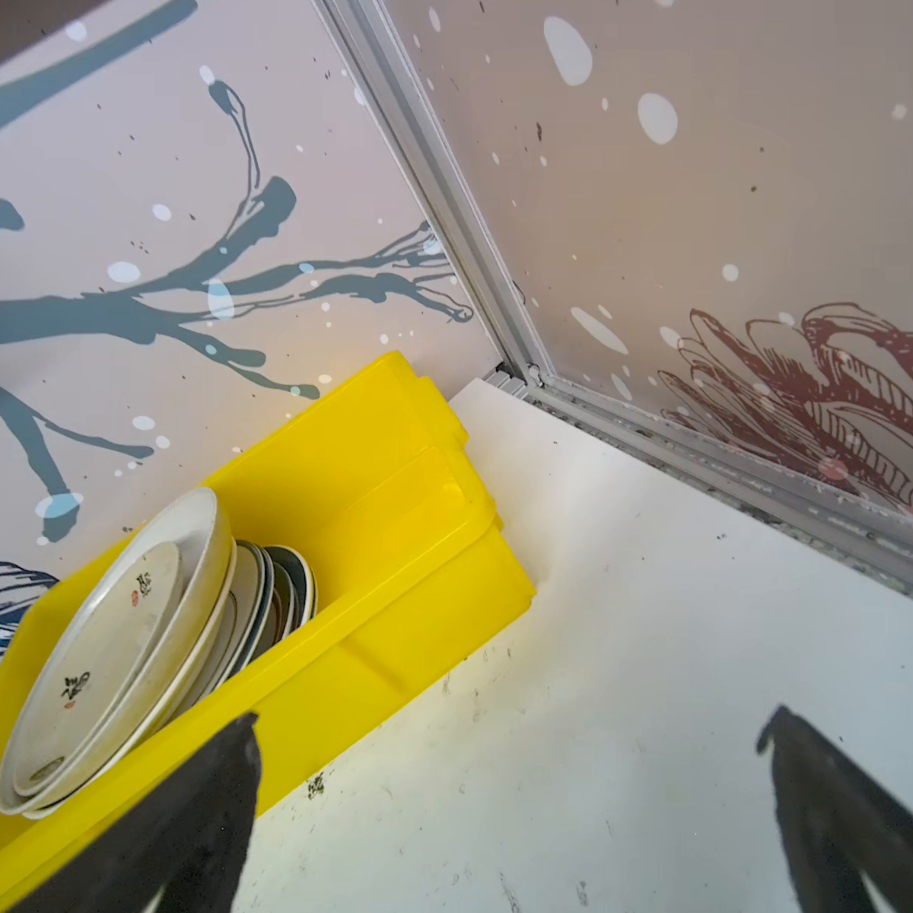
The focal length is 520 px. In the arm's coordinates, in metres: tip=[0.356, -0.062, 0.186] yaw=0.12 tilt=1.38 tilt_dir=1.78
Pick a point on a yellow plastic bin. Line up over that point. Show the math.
Yellow plastic bin: at (391, 507)
Spot straight below the gripper: below the picture
Error right in the picture ≈ -0.194 m
Error up in the picture ≈ 0.286 m
Picture right, in the arm's axes = (cos(yaw), sin(yaw)) = (cos(0.12), sin(0.12)) = (0.993, 0.120)
Picture up, in the arm's axes = (-sin(yaw), cos(yaw)) = (-0.120, 0.993)
Move = error right * picture right + error up * picture up = -0.194 * (0.993, 0.120) + 0.286 * (-0.120, 0.993) = (-0.227, 0.261) m
Target = tip + move = (0.356, -0.062) + (-0.227, 0.261) = (0.129, 0.199) m
Distance to move = sqrt((-0.227)^2 + 0.261^2) = 0.346 m
Already lined up (within 0.02 m)? 0.346 >= 0.02, so no
